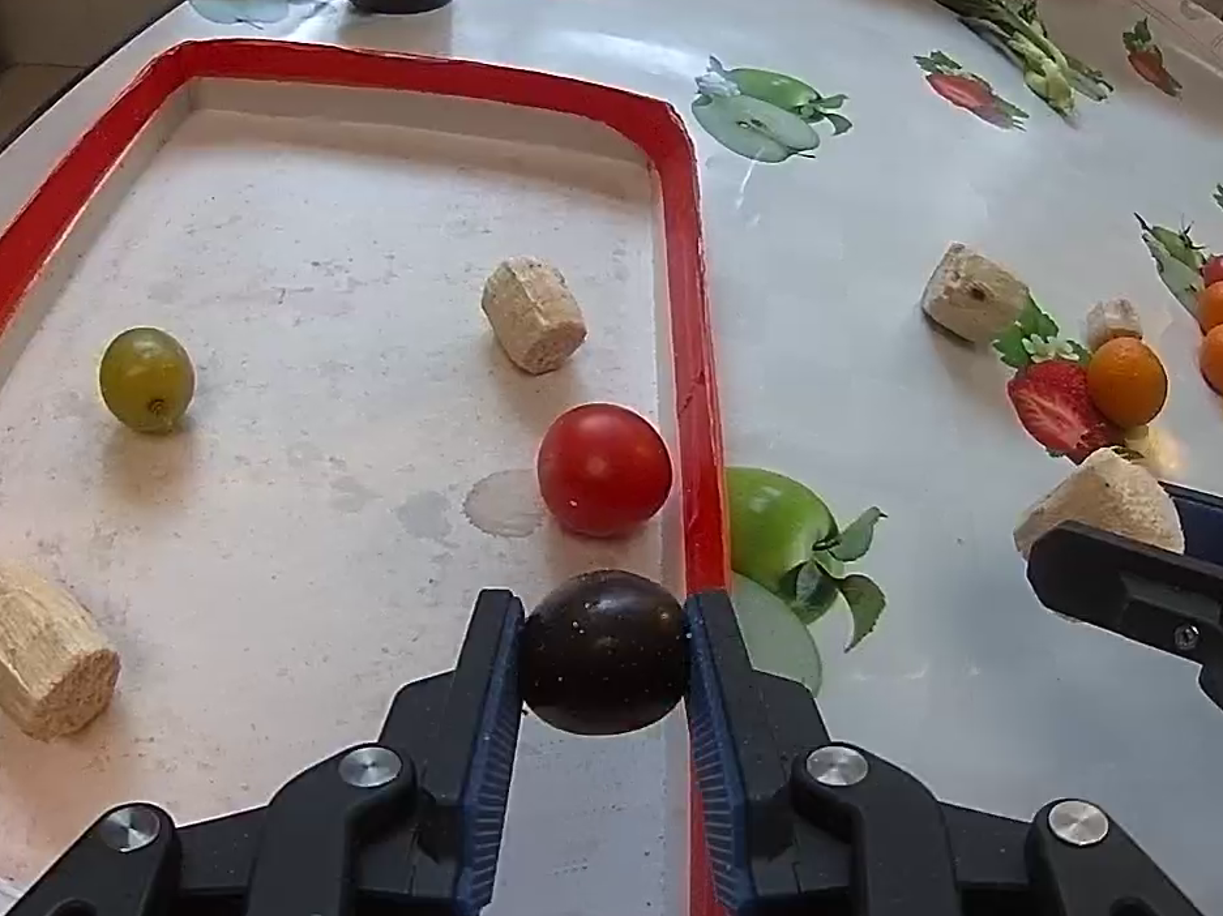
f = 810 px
### The beige chunk at 48,666 or the red tomato at 607,471, farther from camera?
red tomato

### Not the length, the width: how wide is the red tomato at 607,471, in m?
0.031

### Checking: how far is the red tomato at 607,471 from the beige chunk at 48,666, in m?
0.130

